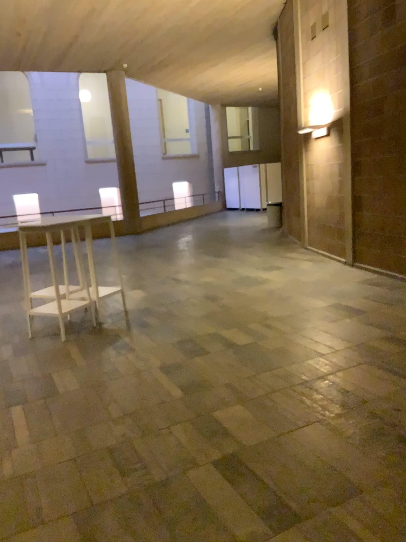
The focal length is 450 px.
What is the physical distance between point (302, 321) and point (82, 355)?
6.98 feet

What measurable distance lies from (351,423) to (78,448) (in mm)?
1596

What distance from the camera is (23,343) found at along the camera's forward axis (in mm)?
4488

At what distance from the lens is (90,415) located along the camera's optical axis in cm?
299

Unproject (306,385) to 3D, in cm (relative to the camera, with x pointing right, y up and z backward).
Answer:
(73, -84, -318)

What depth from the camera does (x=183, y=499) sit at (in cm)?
213

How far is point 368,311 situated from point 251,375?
72.9 inches

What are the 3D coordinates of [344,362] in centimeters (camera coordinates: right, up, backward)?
(110, -75, -350)

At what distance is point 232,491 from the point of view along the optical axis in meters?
2.16

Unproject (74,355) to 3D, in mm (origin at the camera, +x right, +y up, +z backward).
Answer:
(-1148, -812, -4062)

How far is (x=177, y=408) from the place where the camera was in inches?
118

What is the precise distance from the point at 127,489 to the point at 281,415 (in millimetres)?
1053

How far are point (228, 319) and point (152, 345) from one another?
94 centimetres

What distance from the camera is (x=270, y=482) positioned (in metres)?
2.20

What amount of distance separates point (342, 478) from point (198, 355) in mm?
1839

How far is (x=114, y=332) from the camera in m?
4.62

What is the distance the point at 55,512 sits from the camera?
2.12 meters

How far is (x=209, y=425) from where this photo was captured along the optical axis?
108 inches
